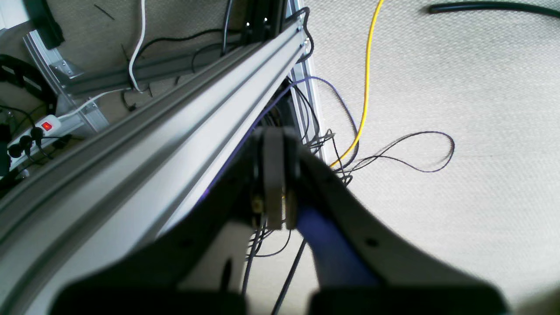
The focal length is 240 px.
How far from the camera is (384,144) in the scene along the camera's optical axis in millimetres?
635

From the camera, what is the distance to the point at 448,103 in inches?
21.52

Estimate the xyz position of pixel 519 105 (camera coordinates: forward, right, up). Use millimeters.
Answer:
(517, 522, 115)

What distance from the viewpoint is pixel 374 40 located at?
0.510 meters

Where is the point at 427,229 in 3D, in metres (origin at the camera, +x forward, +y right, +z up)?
(0.759, 0.466, -0.228)

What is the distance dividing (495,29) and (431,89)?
0.480ft

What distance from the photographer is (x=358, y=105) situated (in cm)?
59.6

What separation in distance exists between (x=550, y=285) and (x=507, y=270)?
0.164 metres

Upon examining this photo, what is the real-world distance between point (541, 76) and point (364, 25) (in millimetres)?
375

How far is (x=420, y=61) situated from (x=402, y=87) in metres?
0.062

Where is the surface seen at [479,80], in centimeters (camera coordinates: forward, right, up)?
(50.8, 42.6, 16.5)

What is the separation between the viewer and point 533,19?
43.5 cm

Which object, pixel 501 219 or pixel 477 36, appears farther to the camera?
pixel 501 219

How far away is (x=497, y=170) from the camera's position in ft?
1.990

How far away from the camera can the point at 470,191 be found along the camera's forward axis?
0.655m

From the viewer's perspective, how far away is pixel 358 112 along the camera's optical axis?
1.988ft

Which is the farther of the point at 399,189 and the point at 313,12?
the point at 399,189

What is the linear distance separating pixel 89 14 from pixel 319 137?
0.685 metres

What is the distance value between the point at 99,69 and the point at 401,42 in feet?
2.701

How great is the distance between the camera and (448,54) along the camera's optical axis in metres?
0.495
